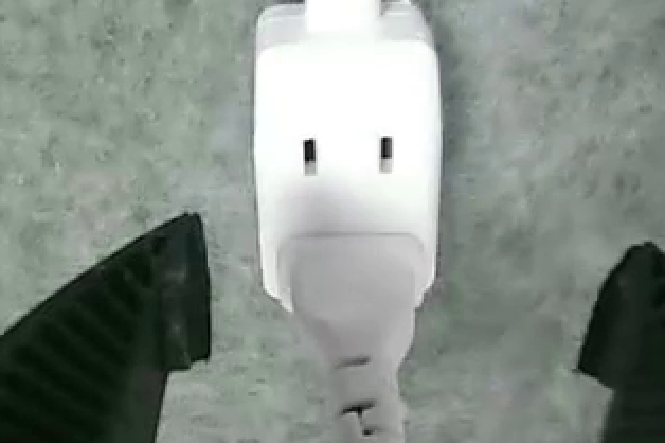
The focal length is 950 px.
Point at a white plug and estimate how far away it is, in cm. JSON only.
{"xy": [348, 66], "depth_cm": 14.6}
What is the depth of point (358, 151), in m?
0.151
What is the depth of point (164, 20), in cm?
16.2
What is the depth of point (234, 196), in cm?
17.8
